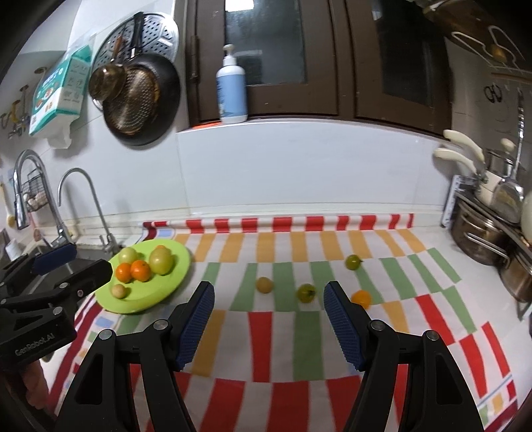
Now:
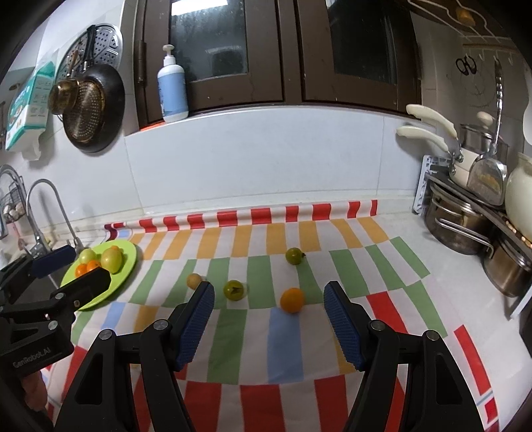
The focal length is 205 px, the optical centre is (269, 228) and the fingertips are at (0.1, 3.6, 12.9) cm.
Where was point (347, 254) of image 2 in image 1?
[394, 261]
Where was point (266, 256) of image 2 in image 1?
[326, 262]
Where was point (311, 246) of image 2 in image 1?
[363, 253]
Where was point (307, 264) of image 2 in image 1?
[363, 269]
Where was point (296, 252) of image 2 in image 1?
[356, 258]
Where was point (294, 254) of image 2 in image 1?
[354, 260]
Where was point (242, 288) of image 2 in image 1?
[314, 291]
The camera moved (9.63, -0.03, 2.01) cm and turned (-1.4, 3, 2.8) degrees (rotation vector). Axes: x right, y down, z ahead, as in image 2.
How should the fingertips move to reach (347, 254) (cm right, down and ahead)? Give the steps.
In image 1: (394, 261)
Lens distortion: too large to triangulate
Depth by eye: about 35.4 cm
Right of the camera: about 14.3 cm
Down from the camera: about 4.6 cm
Offset = (right, down, depth) - fingertips = (14.3, 4.6, 35.4) - (0.1, 3.6, 12.9) = (14.2, 1.0, 22.5) cm
Would closing now pinch that exact spot? no
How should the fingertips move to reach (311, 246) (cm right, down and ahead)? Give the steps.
In image 1: (363, 253)
Lens distortion: too large to triangulate
Depth by eye: about 38.2 cm
Right of the camera: about 8.1 cm
Down from the camera: about 3.3 cm
Offset = (right, down, depth) - fingertips = (8.1, 3.3, 38.2) - (0.1, 3.6, 12.9) = (8.0, -0.3, 25.3) cm
Would closing now pinch that exact spot? no
